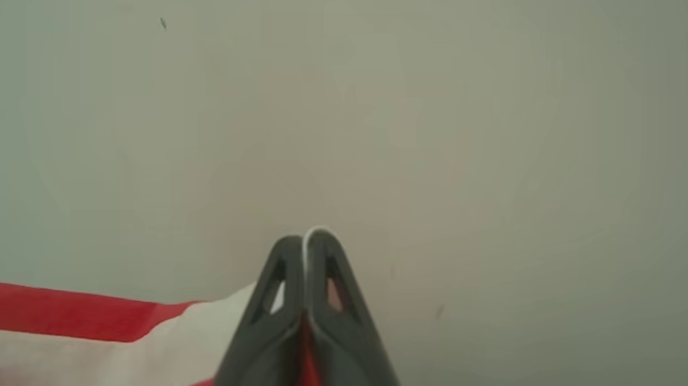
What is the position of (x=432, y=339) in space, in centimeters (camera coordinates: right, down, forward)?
(6.5, 10.8, 35.3)

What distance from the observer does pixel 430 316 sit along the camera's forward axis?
1.145 feet

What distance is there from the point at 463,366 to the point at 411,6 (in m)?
0.247

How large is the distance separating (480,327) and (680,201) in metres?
0.142

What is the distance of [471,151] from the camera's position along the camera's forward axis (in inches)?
12.13

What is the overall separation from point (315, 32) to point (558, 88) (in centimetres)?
15.4

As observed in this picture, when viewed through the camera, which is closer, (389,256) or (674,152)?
(674,152)

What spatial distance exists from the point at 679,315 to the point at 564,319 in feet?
0.208

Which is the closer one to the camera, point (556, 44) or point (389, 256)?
point (556, 44)

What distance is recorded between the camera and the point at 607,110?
276mm

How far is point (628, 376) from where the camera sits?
0.310 meters

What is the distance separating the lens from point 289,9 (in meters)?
0.342

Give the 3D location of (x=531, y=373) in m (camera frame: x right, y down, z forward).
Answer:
(0.131, 0.126, 0.333)

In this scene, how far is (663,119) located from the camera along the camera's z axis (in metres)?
0.267

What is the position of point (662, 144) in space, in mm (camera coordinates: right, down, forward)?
(172, -26, 271)

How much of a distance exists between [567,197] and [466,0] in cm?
12.9

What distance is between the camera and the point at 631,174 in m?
0.280

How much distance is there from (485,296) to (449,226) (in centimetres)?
5.5

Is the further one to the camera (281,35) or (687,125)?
(281,35)

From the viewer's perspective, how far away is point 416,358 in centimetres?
36.2

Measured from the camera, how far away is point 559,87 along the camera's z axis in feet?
0.923
